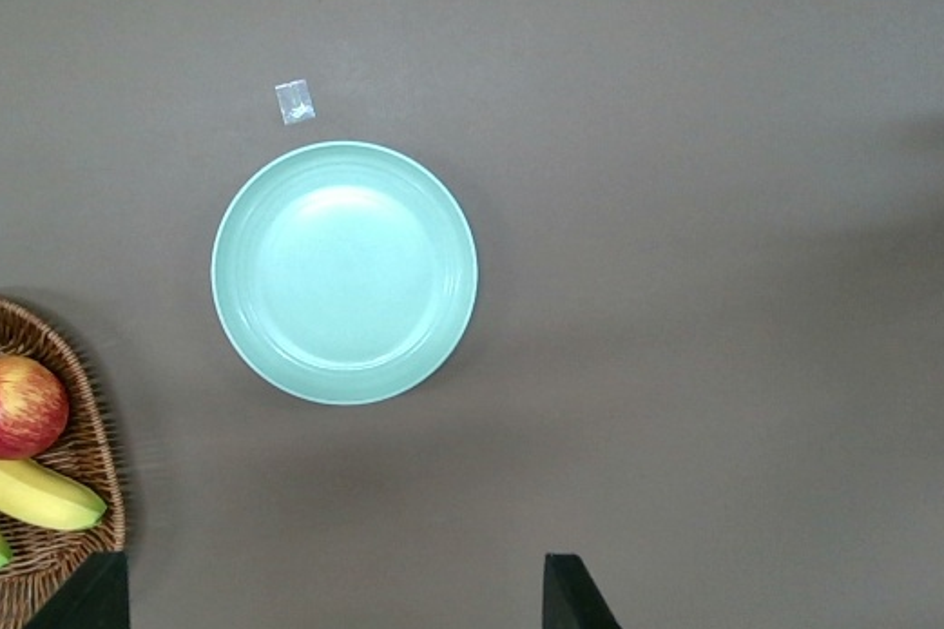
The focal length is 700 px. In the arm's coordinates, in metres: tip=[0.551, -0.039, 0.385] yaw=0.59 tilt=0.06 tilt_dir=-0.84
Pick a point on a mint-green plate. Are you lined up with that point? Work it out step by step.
Mint-green plate: pixel (343, 258)
Spot straight below the gripper: (365, 309)
Gap right in the image ≈ -0.016 m
Gap up in the image ≈ 0.039 m
Image right, in the arm's axes = (cos(yaw), sin(yaw)) = (cos(0.59), sin(0.59)) = (0.831, 0.556)
Image up, in the arm's axes = (-sin(yaw), cos(yaw)) = (-0.556, 0.831)
Move = gap right · image right + gap up · image up = -0.016 · (0.831, 0.556) + 0.039 · (-0.556, 0.831) = (-0.035, 0.024) m
Goal = tip + move = (0.551, -0.039) + (-0.035, 0.024) = (0.516, -0.015) m
Distance to move = √((-0.035)² + 0.024²) = 0.042 m
Lined up (within 0.02 m)? 0.042 ≥ 0.02, so no
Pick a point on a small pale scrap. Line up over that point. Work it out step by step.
Small pale scrap: pixel (294, 96)
Spot straight below the gripper: (365, 309)
Gap right in the image ≈ -0.050 m
Gap up in the image ≈ 0.162 m
Image right, in the arm's axes = (cos(yaw), sin(yaw)) = (cos(0.59), sin(0.59)) = (0.831, 0.556)
Image up, in the arm's axes = (-sin(yaw), cos(yaw)) = (-0.556, 0.831)
Move = gap right · image right + gap up · image up = -0.050 · (0.831, 0.556) + 0.162 · (-0.556, 0.831) = (-0.132, 0.107) m
Goal = tip + move = (0.551, -0.039) + (-0.132, 0.107) = (0.419, 0.068) m
Distance to move = √((-0.132)² + 0.107²) = 0.170 m
Lined up before the move (within 0.02 m)? 0.170 ≥ 0.02, so no
